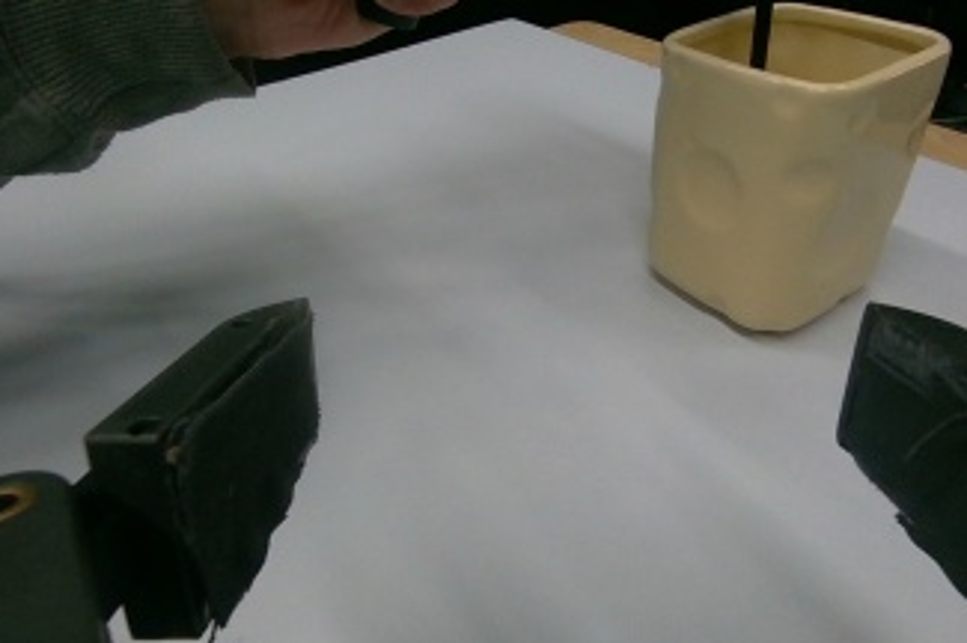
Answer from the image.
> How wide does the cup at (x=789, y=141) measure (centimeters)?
My estimate is 9.6 cm.
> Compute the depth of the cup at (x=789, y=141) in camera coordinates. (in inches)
Depth: 8.4 in.
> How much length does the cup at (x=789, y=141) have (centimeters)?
I'd put the cup at (x=789, y=141) at 13.7 cm.
